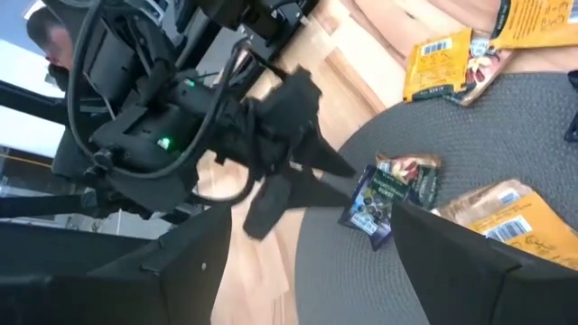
Query: If the yellow packet at (438, 57) were packed so it is in the same image column as the paler packet at (536, 23), would that mean pushing it right?
Result: yes
Query: To nudge the paler packet at (536, 23) with the gripper, which way should the gripper head, right or left, from the camera's view?
Result: right
Query: Suppose the image is mirrored across its horizontal midline. Is the yellow packet at (438, 57) then left or right of centre?
Result: right
